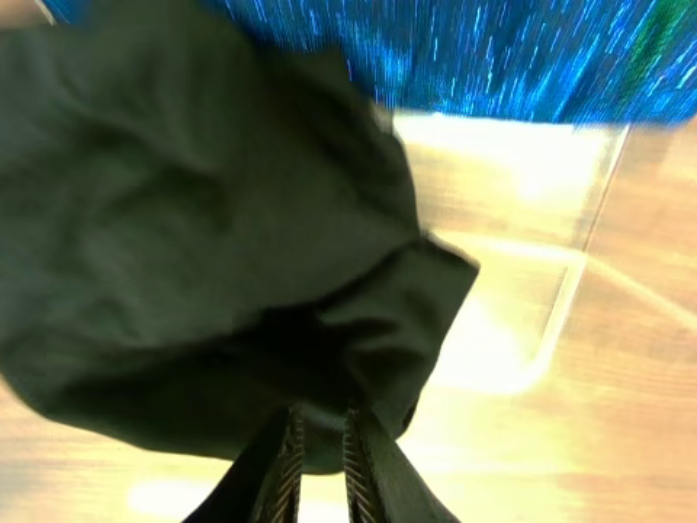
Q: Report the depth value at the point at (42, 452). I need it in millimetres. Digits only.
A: 274
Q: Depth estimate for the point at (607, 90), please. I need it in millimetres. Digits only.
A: 157
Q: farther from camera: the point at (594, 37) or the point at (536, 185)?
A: point at (536, 185)
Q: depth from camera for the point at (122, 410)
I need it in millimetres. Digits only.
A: 183
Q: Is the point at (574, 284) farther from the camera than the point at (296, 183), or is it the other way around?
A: point at (574, 284)
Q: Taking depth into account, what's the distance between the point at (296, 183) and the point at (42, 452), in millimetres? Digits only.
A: 246
